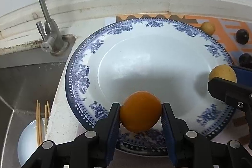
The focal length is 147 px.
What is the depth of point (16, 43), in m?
0.253
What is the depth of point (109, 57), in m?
0.192
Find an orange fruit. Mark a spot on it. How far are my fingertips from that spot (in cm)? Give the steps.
Where the fingertips would meet: at (140, 108), depth ~ 13.1 cm
Orange fruit: at (141, 111), depth ~ 10.3 cm
Forward = object depth - fingertip depth = 10.3 - 13.1 = -2.8 cm
Right of the fingertips ~ 0.1 cm
Down from the fingertips ~ -0.4 cm
Straight-line distance = sqrt(forward**2 + right**2 + down**2) = sqrt((-2.8)**2 + 0.1**2 + (-0.4)**2) = 2.8 cm
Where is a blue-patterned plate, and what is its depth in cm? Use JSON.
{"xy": [80, 72], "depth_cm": 16.7}
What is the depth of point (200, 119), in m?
0.127
